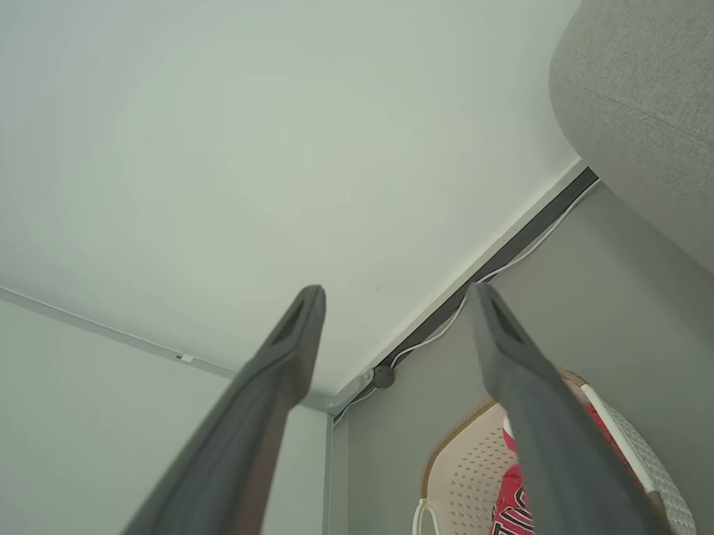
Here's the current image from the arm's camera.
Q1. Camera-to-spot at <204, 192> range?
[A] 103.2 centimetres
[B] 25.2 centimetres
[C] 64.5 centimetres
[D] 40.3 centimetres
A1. [C] 64.5 centimetres

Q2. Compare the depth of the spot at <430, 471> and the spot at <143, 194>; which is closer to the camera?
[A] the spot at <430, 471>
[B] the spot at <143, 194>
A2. [A] the spot at <430, 471>

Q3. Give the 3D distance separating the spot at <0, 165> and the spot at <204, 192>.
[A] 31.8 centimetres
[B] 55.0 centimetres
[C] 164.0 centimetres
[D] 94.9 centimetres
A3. [A] 31.8 centimetres

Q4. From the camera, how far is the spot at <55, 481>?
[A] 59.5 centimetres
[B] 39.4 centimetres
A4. [A] 59.5 centimetres

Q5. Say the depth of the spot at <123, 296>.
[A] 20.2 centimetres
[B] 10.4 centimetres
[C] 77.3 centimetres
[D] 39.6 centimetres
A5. [C] 77.3 centimetres

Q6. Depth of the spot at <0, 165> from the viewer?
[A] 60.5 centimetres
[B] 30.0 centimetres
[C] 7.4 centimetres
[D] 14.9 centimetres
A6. [A] 60.5 centimetres

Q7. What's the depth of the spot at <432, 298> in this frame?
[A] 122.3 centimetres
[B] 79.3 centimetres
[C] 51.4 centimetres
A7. [B] 79.3 centimetres

